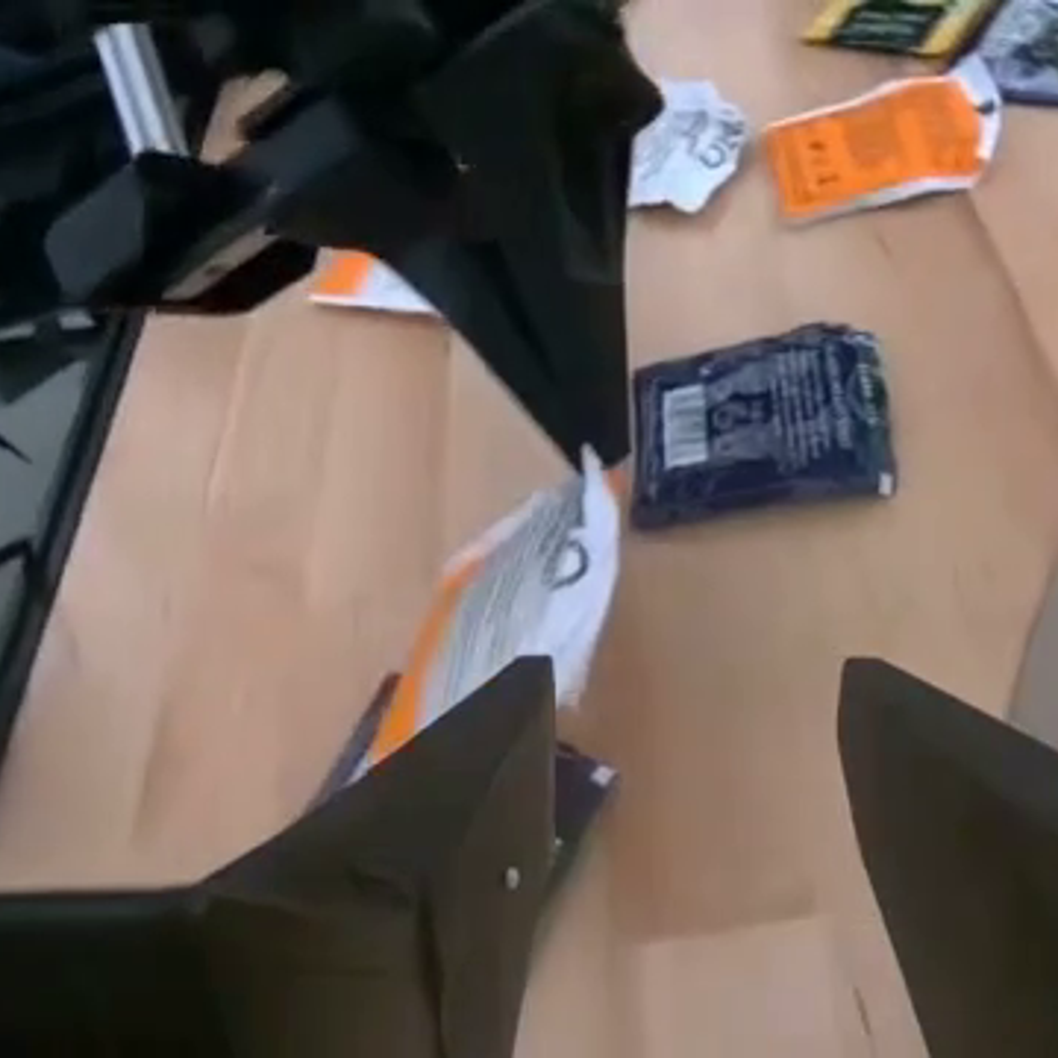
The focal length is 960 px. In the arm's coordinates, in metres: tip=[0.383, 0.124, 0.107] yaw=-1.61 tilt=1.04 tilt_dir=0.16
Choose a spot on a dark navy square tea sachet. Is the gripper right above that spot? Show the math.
Dark navy square tea sachet: at (759, 409)
Where the gripper would land: (845, 947)
Offset right in the picture ≈ -0.003 m
Offset up in the picture ≈ 0.148 m
Picture right, in the arm's axes = (cos(yaw), sin(yaw)) = (cos(-1.61), sin(-1.61)) = (-0.039, -0.999)
Picture up, in the arm's axes = (-sin(yaw), cos(yaw)) = (0.999, -0.039)
Move = offset right * picture right + offset up * picture up = -0.003 * (-0.039, -0.999) + 0.148 * (0.999, -0.039) = (0.148, -0.003) m
Target = tip + move = (0.383, 0.124) + (0.148, -0.003) = (0.531, 0.121) m
Distance to move = sqrt(0.148^2 + (-0.003)^2) = 0.148 m
Lined up (within 0.02 m)? 0.148 >= 0.02, so no
